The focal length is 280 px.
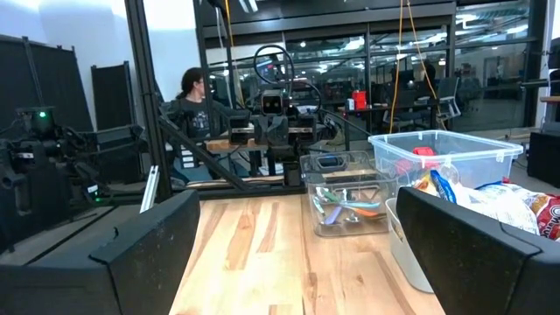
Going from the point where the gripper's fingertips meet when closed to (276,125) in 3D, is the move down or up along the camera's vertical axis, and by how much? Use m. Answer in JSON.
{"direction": "up", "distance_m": 0.079}

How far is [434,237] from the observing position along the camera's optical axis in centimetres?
8.6

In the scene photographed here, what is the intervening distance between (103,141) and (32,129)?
186 mm

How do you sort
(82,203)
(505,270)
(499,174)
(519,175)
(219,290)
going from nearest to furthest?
(505,270), (219,290), (499,174), (82,203), (519,175)

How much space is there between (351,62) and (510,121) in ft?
9.32

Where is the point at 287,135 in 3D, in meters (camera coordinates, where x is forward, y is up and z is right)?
(0.594, 0.043, 0.019)

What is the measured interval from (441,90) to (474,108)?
0.71m

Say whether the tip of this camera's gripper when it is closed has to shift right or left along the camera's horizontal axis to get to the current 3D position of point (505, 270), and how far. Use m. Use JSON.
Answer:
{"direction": "right", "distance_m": 0.040}

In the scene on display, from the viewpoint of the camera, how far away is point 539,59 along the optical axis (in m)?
4.46

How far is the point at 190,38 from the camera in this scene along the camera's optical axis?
3.60 m

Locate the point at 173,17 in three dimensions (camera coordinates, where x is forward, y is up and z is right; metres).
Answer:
(3.538, 1.724, -1.305)

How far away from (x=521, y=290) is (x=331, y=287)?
1.200 feet

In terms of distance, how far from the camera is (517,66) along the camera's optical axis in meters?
4.52

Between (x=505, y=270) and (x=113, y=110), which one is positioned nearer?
(x=505, y=270)

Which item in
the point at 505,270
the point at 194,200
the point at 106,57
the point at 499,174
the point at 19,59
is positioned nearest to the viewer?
the point at 505,270

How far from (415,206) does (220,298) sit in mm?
365

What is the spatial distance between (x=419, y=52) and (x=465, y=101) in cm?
112.0

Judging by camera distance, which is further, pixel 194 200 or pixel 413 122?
pixel 413 122

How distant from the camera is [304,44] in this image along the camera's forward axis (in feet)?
14.50

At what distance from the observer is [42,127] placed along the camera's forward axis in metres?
0.72

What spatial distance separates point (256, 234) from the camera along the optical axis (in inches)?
22.22

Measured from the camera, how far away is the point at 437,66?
454.4 centimetres

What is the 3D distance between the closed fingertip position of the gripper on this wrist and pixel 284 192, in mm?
664

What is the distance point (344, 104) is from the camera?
432.0cm

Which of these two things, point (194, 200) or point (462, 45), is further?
point (462, 45)

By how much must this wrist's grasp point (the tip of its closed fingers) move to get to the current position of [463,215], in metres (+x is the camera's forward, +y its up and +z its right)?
(-0.030, 0.002, 0.041)

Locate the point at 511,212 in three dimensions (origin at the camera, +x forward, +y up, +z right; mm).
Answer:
(346, -69, 286)
